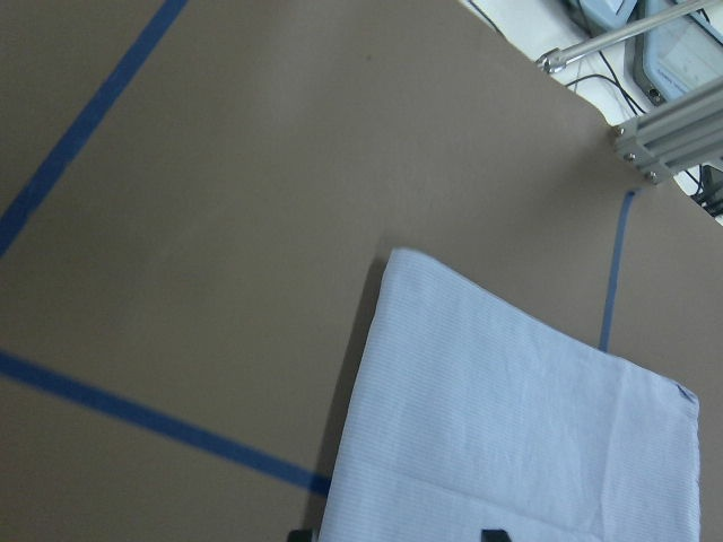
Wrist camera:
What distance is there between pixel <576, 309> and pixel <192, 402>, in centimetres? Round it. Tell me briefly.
Looks like 30 cm.

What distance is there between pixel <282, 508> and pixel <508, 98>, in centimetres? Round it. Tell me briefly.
Looks like 34 cm.

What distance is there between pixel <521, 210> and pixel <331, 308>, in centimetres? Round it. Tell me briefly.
Looks like 19 cm.

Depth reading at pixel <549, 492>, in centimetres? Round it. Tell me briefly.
37 cm from the camera.

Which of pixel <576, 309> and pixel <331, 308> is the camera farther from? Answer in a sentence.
Pixel <576, 309> is the more distant one.

